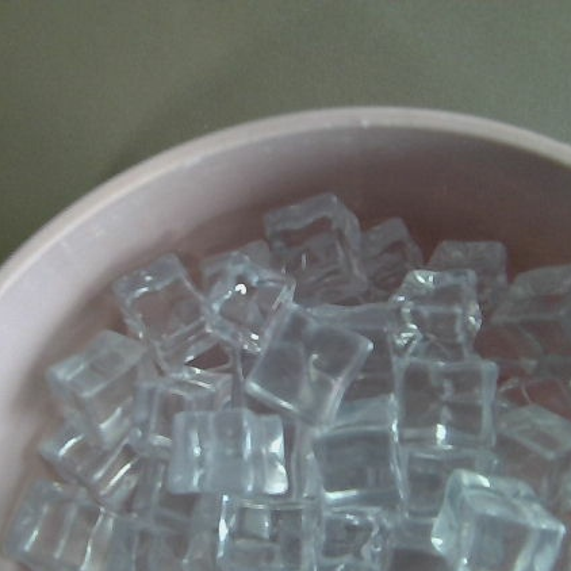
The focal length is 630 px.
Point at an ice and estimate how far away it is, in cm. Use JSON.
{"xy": [229, 452], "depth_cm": 15.7}
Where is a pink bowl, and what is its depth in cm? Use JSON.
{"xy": [463, 176], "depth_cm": 13.8}
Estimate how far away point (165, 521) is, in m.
0.178
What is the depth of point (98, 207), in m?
0.115
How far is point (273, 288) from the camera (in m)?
0.156
